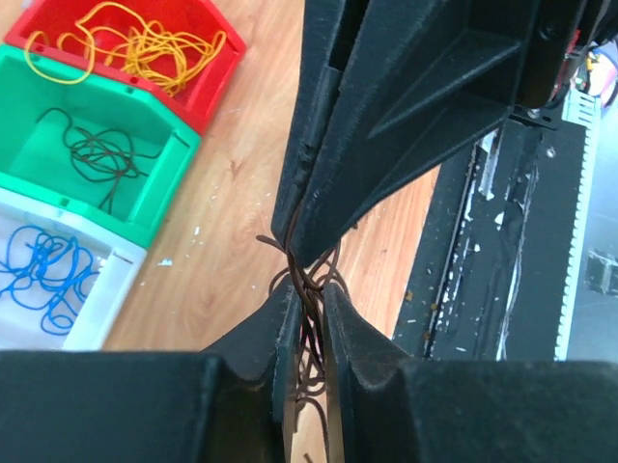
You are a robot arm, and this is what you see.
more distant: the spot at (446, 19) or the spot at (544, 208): The spot at (544, 208).
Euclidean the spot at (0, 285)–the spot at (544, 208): 53.9 cm.
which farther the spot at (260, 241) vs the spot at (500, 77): The spot at (260, 241).
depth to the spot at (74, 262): 36.2 cm.
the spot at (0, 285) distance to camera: 37.2 cm.
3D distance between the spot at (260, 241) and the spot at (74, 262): 16.3 cm.
